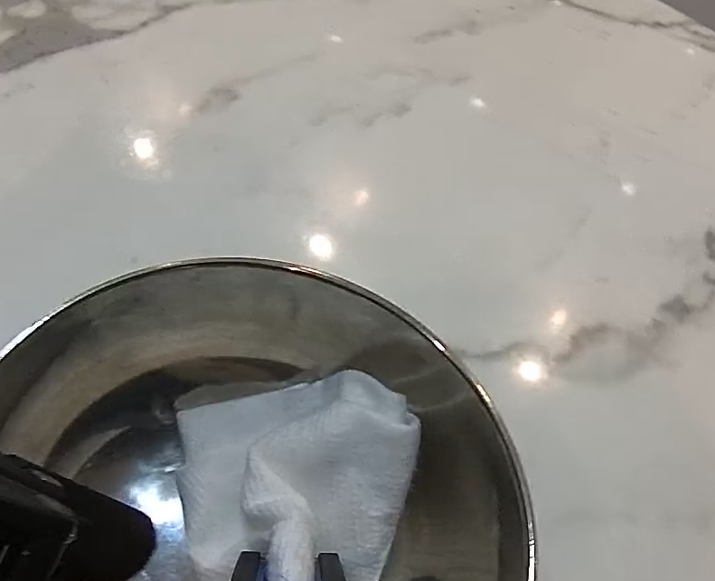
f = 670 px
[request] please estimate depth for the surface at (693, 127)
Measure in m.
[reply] roughly 0.324 m
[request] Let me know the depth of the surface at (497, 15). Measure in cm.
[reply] roughly 35.7 cm
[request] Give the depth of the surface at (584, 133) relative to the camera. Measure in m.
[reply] roughly 0.306 m
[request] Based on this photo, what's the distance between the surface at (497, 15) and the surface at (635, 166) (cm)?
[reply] roughly 12.3 cm
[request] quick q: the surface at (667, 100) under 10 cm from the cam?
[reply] no
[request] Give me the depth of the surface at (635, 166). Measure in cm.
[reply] roughly 29.8 cm
